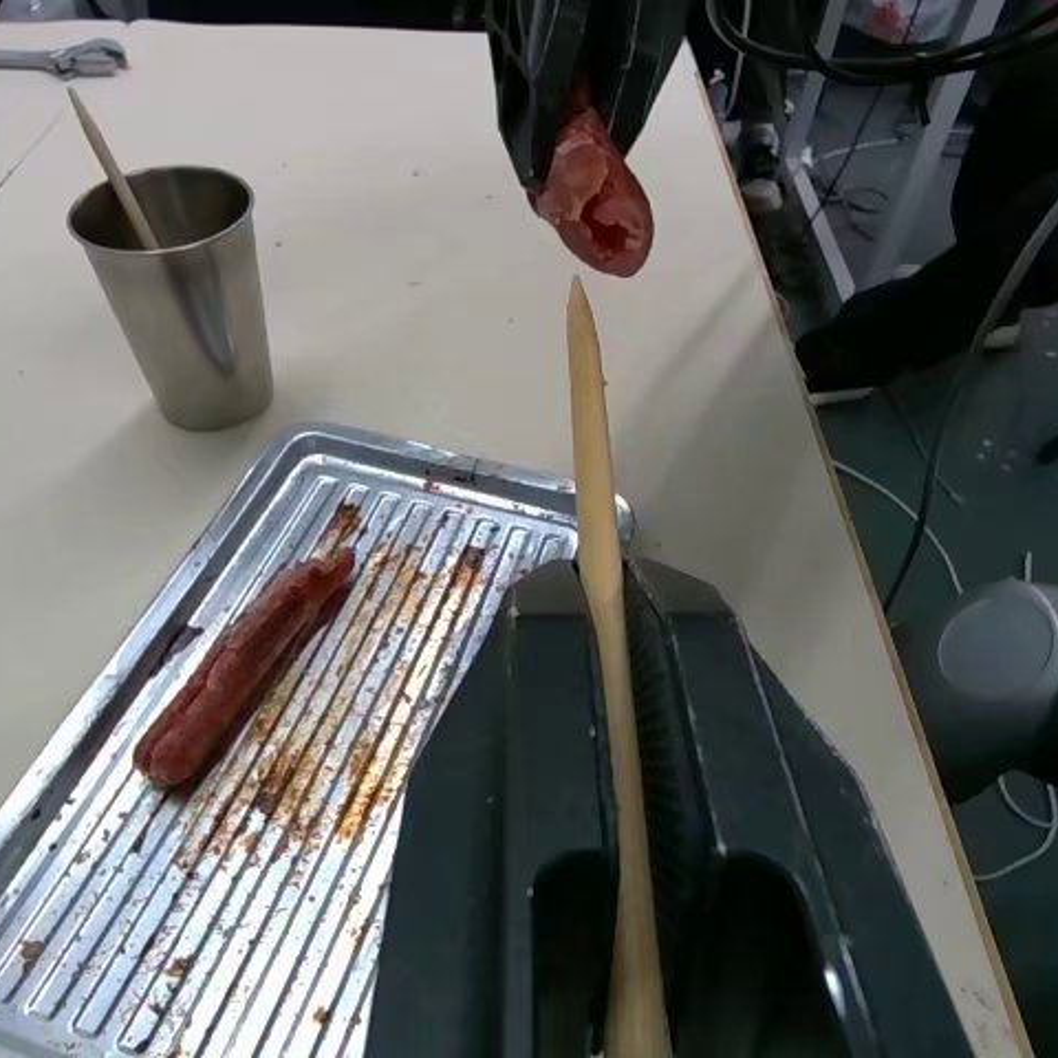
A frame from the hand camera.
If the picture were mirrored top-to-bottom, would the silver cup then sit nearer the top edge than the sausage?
no
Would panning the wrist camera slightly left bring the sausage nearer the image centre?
yes
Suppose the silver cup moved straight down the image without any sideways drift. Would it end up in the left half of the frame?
yes
